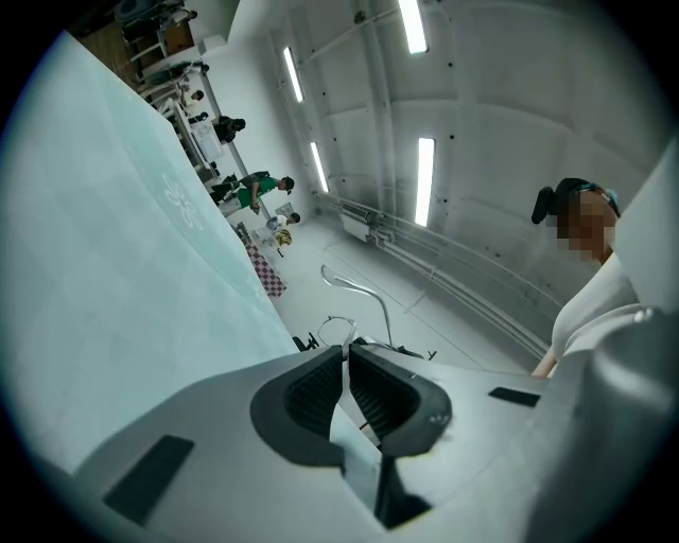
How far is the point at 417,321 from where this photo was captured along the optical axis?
2.592 meters

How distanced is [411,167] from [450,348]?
10.711 feet

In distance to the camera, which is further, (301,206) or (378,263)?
(301,206)

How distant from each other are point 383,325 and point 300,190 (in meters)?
4.561

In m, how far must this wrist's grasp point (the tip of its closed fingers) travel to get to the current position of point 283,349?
0.325

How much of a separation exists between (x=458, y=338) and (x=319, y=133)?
530.1 cm

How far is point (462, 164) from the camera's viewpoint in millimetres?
1913

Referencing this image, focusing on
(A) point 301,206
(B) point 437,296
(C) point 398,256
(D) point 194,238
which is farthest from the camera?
(A) point 301,206

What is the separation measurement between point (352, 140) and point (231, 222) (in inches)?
147.50

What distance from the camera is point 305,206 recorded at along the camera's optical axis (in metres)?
5.152

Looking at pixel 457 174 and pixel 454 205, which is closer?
pixel 457 174

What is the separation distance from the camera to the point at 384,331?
258.2cm

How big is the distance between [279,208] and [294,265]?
2050 mm

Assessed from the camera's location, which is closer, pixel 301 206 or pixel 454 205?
pixel 454 205

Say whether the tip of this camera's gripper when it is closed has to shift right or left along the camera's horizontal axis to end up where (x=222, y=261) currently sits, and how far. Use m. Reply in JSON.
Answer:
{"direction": "left", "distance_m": 0.320}

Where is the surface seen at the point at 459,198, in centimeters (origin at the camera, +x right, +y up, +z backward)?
(198.4, 116.5, -226.6)

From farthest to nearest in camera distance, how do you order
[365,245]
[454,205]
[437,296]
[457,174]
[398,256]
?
1. [365,245]
2. [398,256]
3. [437,296]
4. [454,205]
5. [457,174]

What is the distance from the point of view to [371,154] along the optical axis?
9.653 feet

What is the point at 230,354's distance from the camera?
0.524ft

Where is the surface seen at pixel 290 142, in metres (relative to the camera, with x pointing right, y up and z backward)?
(-1.522, 3.558, -3.782)

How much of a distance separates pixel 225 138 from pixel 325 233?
3.420 m

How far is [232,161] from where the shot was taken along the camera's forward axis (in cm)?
319.4

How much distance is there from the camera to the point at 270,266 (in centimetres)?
218.2

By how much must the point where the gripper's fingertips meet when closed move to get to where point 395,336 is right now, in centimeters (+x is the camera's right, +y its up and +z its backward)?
(85.5, -111.5, -237.9)

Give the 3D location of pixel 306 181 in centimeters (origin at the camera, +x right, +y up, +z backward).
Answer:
(-119.8, 273.4, -472.3)

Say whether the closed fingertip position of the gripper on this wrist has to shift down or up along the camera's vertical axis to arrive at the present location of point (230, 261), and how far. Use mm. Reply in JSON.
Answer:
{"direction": "up", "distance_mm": 70}

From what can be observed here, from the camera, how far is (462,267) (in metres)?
2.675
